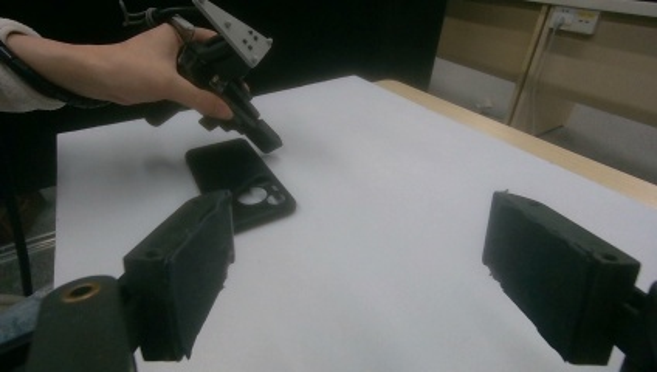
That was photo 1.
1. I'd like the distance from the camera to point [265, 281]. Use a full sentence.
In this image, the depth of point [265, 281] is roughly 0.257 meters.
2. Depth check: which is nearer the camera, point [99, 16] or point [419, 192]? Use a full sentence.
Between point [99, 16] and point [419, 192], the one closer to the camera is point [419, 192].
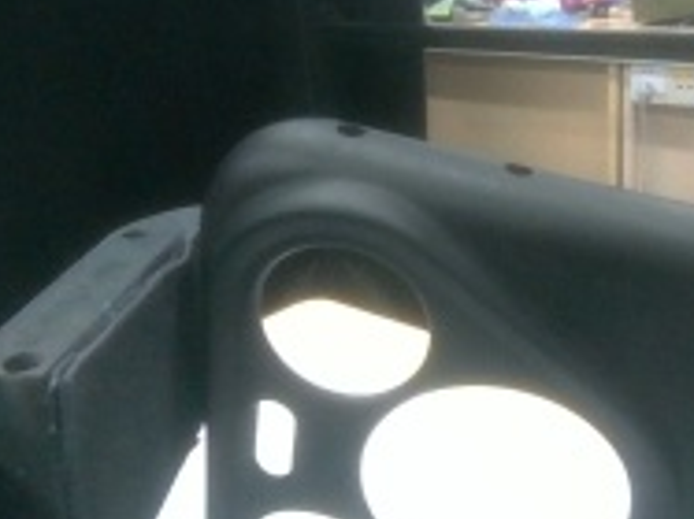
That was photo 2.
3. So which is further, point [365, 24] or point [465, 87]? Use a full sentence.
Of point [365, 24] and point [465, 87], the more distant from the viewpoint is point [465, 87].
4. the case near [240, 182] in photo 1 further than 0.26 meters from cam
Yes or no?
Yes.
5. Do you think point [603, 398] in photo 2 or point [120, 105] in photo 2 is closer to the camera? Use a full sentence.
Of point [603, 398] in photo 2 and point [120, 105] in photo 2, the one in front from the camera's view is point [603, 398] in photo 2.
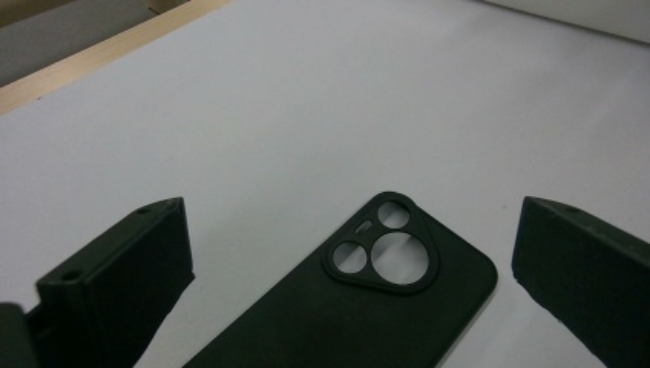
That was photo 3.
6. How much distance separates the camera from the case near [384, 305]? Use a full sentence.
The camera sees the case near [384, 305] at a depth of 0.163 meters.
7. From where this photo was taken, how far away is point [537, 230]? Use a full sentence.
In this image, the depth of point [537, 230] is roughly 0.085 meters.
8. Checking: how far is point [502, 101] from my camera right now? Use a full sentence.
Point [502, 101] lies at roughly 0.252 meters from the camera.
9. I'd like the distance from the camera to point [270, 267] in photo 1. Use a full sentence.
The range from the camera to point [270, 267] in photo 1 is 0.269 meters.
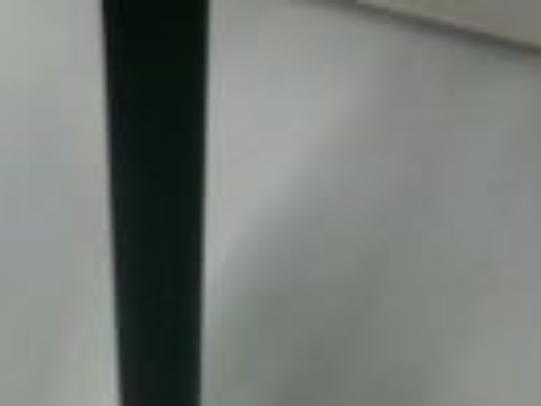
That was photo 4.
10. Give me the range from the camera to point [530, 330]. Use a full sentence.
Point [530, 330] is at a depth of 0.224 meters.
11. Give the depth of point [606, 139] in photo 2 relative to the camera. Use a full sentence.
The z-distance from the camera to point [606, 139] in photo 2 is 1.712 meters.
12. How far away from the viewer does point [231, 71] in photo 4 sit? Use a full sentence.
The distance between the lens and point [231, 71] in photo 4 is 0.278 meters.
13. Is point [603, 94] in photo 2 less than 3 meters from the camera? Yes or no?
Yes.
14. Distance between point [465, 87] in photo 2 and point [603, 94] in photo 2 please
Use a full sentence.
The actual distance between point [465, 87] in photo 2 and point [603, 94] in photo 2 is close to 0.373 meters.
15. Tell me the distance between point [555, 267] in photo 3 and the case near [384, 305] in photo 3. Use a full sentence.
Measured in 3D, the distance from point [555, 267] in photo 3 to the case near [384, 305] in photo 3 is 0.096 meters.
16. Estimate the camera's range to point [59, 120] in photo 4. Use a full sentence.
The depth of point [59, 120] in photo 4 is 0.262 meters.
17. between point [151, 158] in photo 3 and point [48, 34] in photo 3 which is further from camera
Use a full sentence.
Between point [48, 34] in photo 3 and point [151, 158] in photo 3, the one that lies farther from the camera is point [48, 34] in photo 3.
